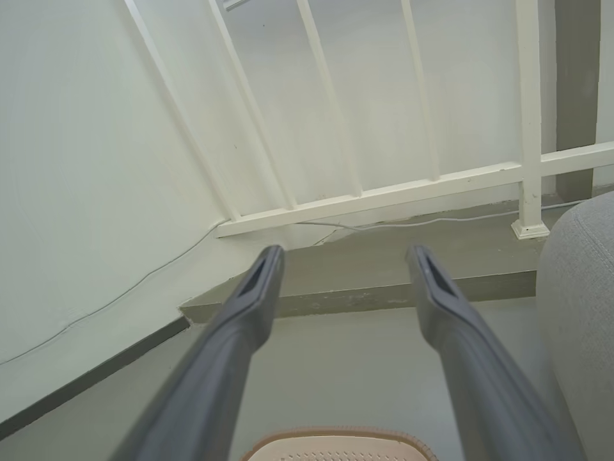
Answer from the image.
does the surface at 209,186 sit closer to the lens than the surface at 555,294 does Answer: no
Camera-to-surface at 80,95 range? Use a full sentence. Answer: Relative to the camera, the surface at 80,95 sits at a depth of 75.6 cm.
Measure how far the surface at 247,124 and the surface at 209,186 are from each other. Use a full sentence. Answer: A straight line from the surface at 247,124 to the surface at 209,186 would be 21.2 cm long.
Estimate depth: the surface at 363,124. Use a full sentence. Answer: The estimated depth of the surface at 363,124 from the camera is 88.9 cm.
